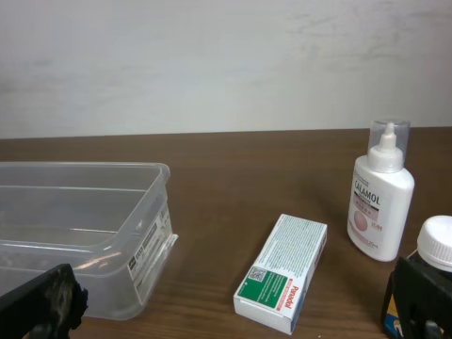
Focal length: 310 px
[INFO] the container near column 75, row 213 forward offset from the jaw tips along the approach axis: 258 millimetres
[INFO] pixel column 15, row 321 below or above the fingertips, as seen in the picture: below
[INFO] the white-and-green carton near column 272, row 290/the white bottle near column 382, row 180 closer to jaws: the white-and-green carton
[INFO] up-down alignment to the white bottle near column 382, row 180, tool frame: down 49 millimetres
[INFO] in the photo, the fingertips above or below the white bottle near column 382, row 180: below
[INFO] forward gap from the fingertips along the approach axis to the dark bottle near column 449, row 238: 74 millimetres
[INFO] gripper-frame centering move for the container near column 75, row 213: left 190 millimetres and down 144 millimetres
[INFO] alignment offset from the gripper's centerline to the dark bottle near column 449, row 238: right 133 millimetres and down 40 millimetres
